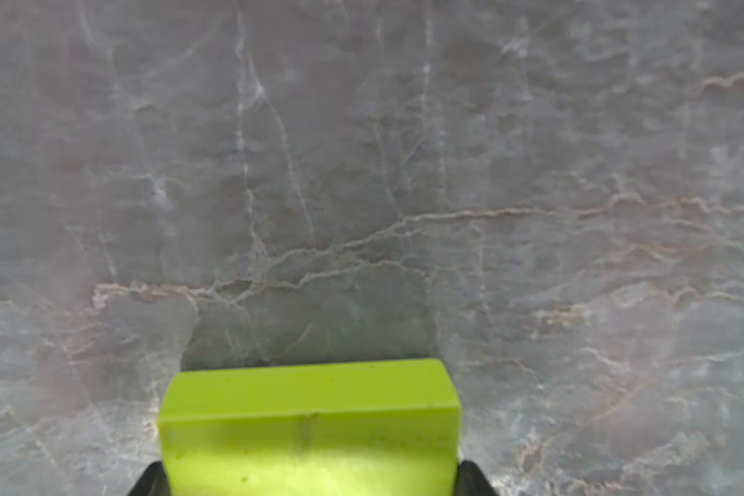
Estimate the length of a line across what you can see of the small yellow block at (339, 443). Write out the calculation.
Actual span ~ 6.0 cm
Endpoints: (162, 454), (458, 437)
Span in pixels = sqrt((458 - 162)**2 + (454 - 437)**2) = 296 px
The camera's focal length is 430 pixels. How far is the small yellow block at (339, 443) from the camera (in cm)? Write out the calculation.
Distance = focal length * actual span / span in pixels = 430 * 6.0 / 296 = 8.7 cm
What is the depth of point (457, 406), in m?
0.085
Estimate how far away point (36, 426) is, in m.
0.102
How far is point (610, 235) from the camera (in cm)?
9.0
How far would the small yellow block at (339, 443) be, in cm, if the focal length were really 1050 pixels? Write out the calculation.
Distance = focal length * actual span / span in pixels = 1050 * 6.0 / 296 = 21.3 cm
